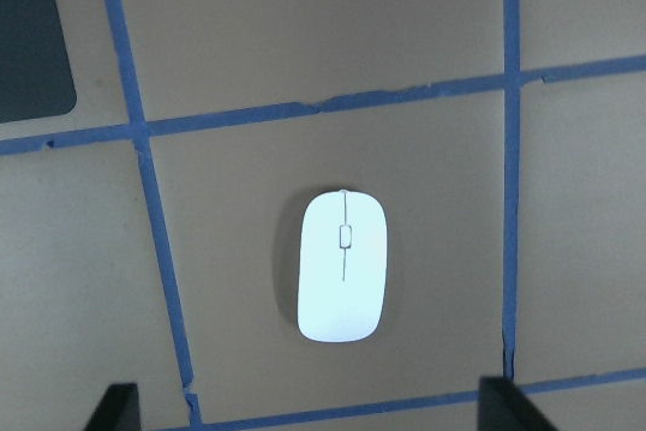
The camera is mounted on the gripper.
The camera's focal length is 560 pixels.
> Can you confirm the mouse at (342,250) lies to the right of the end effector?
yep
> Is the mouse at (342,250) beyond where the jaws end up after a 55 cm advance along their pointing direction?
nope
